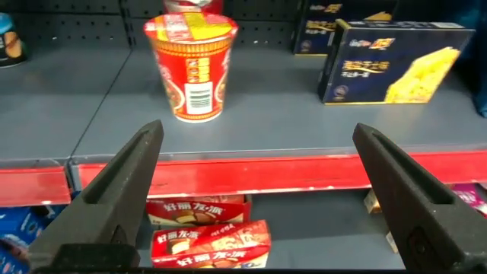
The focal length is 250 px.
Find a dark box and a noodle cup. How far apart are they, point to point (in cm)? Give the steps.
Dark box: at (392, 62), depth ≈ 31.7 cm
Noodle cup: at (192, 65), depth ≈ 25.1 cm
Gap across the image ≈ 24.4 cm
Depth gap = 31.7 - 25.1 = 6.6 cm
Straight-line distance = sqrt(gap across the image^2 + depth gap^2) = sqrt(24.4^2 + 6.6^2) = 25.3 cm
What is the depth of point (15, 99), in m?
0.326
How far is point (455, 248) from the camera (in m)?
0.064
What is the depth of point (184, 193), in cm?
26.9
